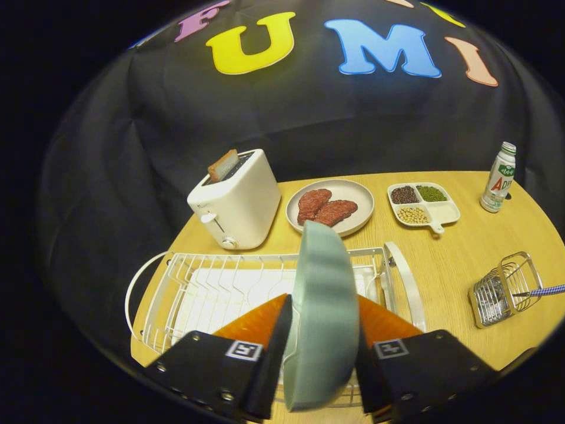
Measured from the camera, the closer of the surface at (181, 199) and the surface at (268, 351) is the surface at (268, 351).
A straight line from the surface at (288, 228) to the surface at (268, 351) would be 36 cm long.
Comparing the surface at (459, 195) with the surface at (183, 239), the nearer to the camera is the surface at (459, 195).
